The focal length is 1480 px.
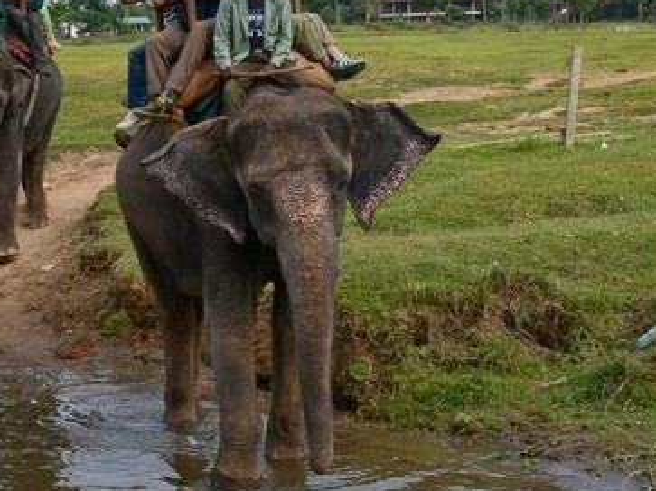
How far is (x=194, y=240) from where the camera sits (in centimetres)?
908

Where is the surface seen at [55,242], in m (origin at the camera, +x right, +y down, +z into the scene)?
(-2.90, -0.03, 15.69)

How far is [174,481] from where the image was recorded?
909 cm

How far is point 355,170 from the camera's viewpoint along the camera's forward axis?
26.9 feet

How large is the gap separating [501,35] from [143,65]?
45.5m

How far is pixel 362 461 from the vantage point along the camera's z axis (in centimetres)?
937

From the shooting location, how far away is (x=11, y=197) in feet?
49.8

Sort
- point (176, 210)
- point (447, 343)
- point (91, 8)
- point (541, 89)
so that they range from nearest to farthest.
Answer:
point (176, 210), point (447, 343), point (541, 89), point (91, 8)

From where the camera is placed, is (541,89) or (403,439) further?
(541,89)

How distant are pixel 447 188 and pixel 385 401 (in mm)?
5139

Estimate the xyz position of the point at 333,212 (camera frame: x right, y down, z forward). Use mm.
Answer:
(27, -172, 7626)

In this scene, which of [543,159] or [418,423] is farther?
[543,159]

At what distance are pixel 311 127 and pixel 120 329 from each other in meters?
5.32

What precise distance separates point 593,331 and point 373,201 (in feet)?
10.8

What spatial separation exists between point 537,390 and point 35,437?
11.3 feet

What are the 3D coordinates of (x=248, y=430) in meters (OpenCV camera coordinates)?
(-0.46, 1.06, 8.58)

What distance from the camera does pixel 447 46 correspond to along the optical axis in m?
44.4

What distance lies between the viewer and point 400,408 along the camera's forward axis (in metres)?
10.3

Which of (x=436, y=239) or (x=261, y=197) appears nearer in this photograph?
(x=261, y=197)

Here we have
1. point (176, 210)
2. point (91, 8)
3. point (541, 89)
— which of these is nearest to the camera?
point (176, 210)

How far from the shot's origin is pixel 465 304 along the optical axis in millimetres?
11127

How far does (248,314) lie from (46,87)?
9.30m

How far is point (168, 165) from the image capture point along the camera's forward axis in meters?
8.05
